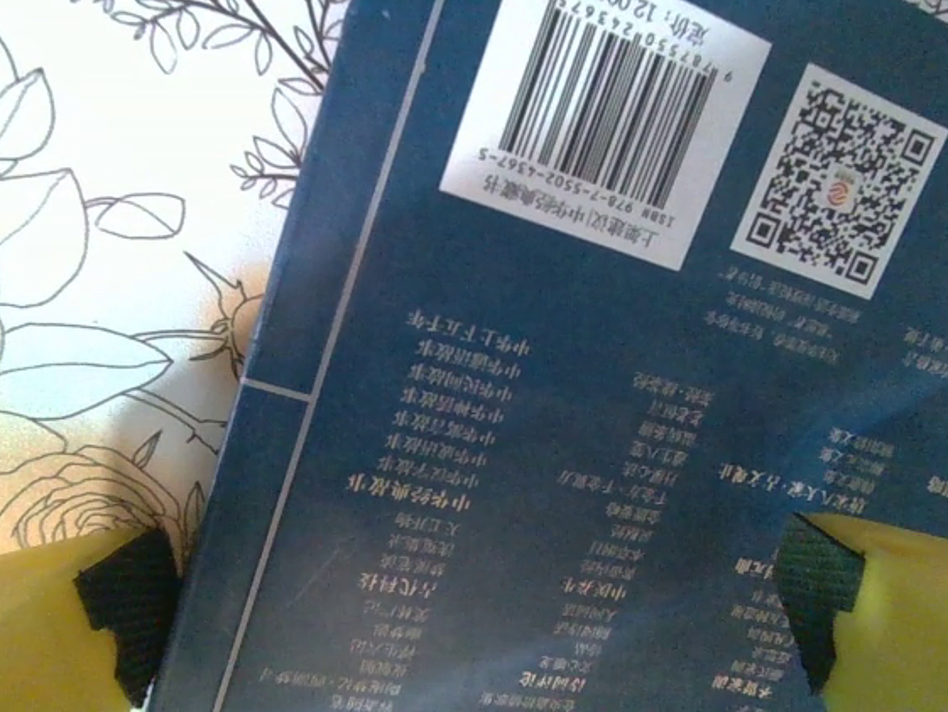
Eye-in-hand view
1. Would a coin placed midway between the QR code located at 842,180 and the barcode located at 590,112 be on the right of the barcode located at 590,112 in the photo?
Yes.
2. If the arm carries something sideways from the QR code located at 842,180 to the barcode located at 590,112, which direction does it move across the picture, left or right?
Left.
